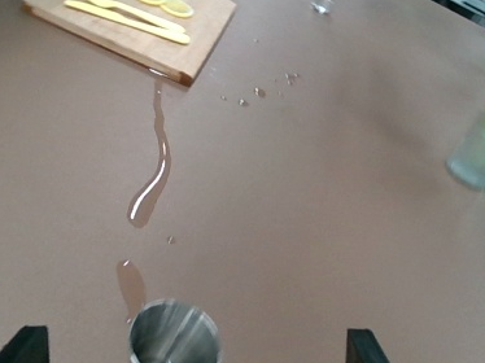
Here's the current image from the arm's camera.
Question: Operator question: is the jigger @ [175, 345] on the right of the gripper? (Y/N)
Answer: N

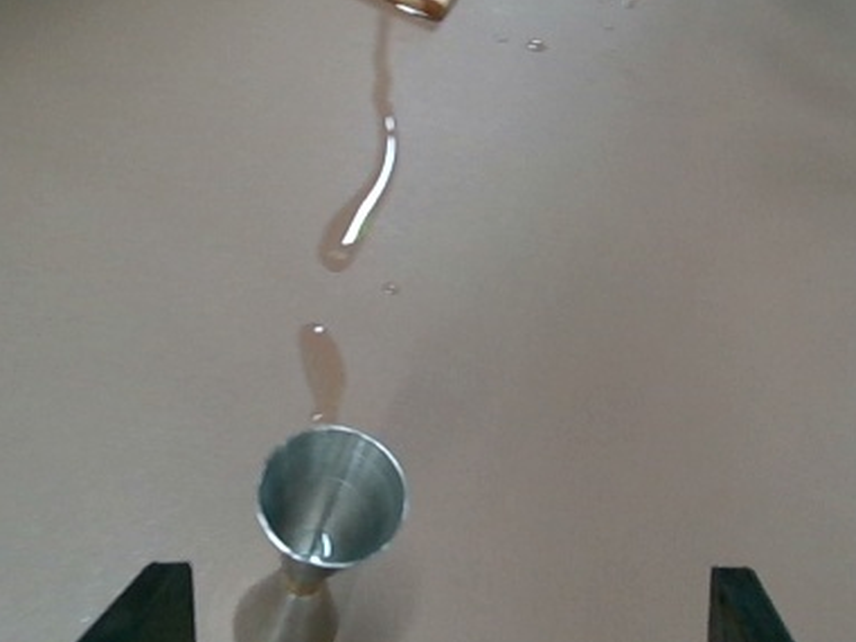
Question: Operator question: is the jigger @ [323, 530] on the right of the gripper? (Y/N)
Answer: N

